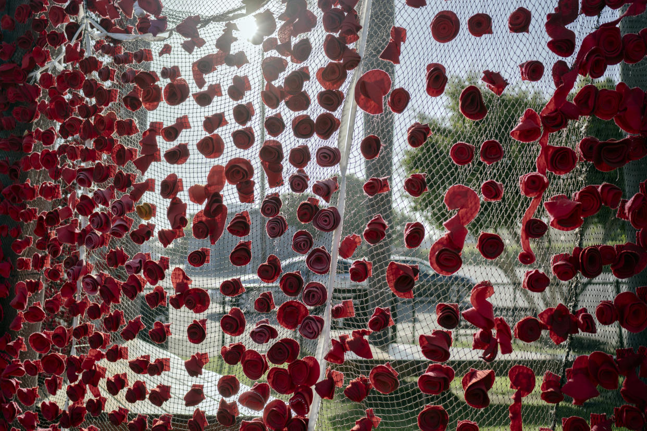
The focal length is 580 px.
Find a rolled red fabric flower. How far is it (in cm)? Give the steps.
Location: (372, 91)
Opposite edges: (366, 112), (378, 69)
Apparent size = sqrt((378 - 366)^2 + (112 - 69)^2) = 45 px
Actual size: about 8.9 cm
Depth = focal length * actual size / apparent size = 580 * 8.9 / 45 = 114.7 cm
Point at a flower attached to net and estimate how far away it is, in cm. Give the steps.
Location: (477, 387)
Opposite edges: (475, 407), (480, 369)
Apparent size = sqrt((480 - 475)^2 + (407 - 369)^2) = 38 px
Actual size: about 6.8 cm
Depth = focal length * actual size / apparent size = 580 * 6.8 / 38 = 103.8 cm
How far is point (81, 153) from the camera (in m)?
1.54
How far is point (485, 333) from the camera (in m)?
1.06
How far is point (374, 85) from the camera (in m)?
1.16
